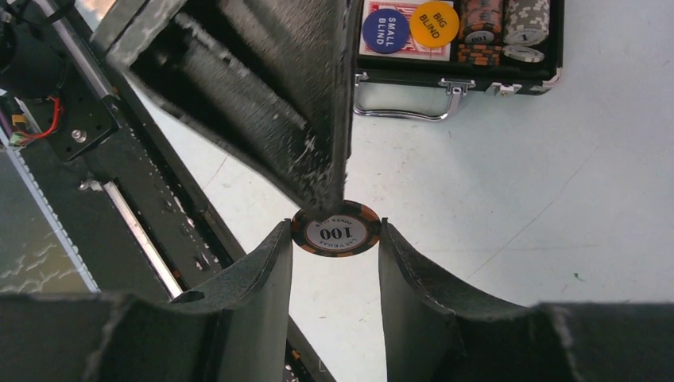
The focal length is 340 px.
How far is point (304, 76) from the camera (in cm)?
10.0
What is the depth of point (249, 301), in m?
0.068
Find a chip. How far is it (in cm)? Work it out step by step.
Position in the image: (434, 20)
Endpoints: (409, 24), (459, 24)
Span in the image = 459 - 409 = 50 px
Actual span ≈ 4.8 cm
Distance = focal length × actual span / span in the image = 340 × 4.8 / 50 = 32.6 cm
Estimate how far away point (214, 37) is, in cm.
9.1
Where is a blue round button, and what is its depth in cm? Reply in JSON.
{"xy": [385, 25], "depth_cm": 34.2}
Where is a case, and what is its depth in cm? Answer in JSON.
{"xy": [518, 77], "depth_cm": 32.3}
